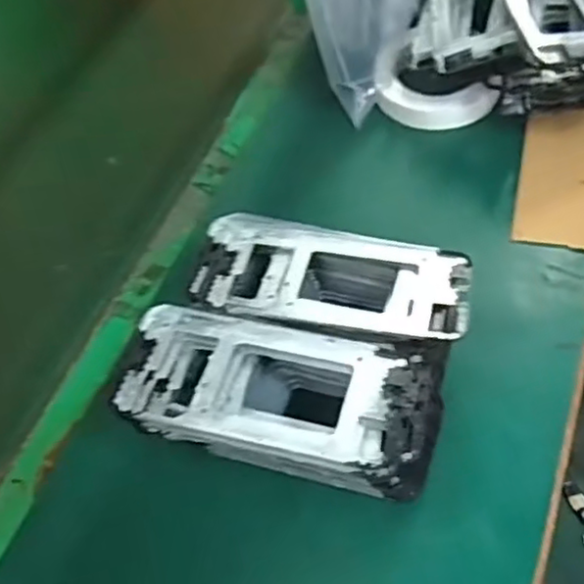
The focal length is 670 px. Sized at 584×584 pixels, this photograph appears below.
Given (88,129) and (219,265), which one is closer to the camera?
(219,265)

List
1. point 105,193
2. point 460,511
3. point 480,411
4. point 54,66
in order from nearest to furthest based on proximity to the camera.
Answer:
point 460,511, point 480,411, point 105,193, point 54,66

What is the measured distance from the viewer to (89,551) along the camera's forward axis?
415 millimetres

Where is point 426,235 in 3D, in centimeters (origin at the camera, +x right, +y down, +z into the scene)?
(10.7, -4.3, 52.9)

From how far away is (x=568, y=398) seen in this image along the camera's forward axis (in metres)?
0.42

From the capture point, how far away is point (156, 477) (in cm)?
43.7

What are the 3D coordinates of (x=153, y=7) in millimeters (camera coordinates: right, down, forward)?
(-138, -289, 760)

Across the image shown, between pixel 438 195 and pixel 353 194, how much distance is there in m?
0.07

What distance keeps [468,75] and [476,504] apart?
0.33 metres

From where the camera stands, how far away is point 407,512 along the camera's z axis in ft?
1.30

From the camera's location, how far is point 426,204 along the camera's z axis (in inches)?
21.60

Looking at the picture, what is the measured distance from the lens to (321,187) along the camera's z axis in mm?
578

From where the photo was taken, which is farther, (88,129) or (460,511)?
(88,129)

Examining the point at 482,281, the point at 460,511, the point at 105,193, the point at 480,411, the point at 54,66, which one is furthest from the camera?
the point at 54,66

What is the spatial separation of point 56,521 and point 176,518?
0.251ft

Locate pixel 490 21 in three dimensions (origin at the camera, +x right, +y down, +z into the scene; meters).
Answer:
(0.160, -0.213, 0.550)

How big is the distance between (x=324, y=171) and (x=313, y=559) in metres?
0.33

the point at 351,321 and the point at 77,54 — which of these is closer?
the point at 351,321

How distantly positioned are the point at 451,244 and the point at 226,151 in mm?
215

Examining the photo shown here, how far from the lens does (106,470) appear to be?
0.45 meters

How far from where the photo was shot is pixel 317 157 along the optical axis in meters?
0.60

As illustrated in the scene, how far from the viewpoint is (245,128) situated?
0.62m

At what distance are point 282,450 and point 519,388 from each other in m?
0.18
